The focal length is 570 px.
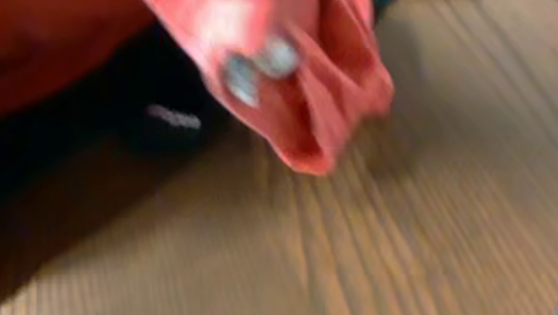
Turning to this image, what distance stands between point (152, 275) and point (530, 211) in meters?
0.241

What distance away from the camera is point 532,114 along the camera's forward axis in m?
0.405

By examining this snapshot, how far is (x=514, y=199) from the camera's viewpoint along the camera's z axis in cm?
36.8

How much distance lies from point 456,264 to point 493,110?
12.5cm

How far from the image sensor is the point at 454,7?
1.569 ft

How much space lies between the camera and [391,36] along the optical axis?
18.41 inches

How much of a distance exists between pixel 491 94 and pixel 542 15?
9.8 cm

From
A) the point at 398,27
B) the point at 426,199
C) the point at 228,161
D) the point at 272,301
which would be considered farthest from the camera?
the point at 398,27

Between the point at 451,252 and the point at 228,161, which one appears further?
the point at 228,161

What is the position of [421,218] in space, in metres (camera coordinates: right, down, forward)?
(0.090, 0.038, 0.368)

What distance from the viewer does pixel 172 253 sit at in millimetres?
376

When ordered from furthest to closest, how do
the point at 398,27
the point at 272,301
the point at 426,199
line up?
1. the point at 398,27
2. the point at 426,199
3. the point at 272,301

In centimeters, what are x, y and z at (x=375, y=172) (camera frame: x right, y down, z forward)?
(6.5, 1.0, 39.2)

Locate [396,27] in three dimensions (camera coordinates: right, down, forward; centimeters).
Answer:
(9.7, -10.7, 47.2)

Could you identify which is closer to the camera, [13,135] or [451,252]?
[451,252]

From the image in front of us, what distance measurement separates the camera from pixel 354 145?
40.7cm

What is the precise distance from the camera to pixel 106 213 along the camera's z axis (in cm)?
40.0

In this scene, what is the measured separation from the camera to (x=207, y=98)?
41.8 cm

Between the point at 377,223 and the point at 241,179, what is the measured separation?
0.099m

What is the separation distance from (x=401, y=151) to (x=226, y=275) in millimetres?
146

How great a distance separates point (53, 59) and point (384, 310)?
30.3 centimetres

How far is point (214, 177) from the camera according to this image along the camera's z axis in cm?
40.6
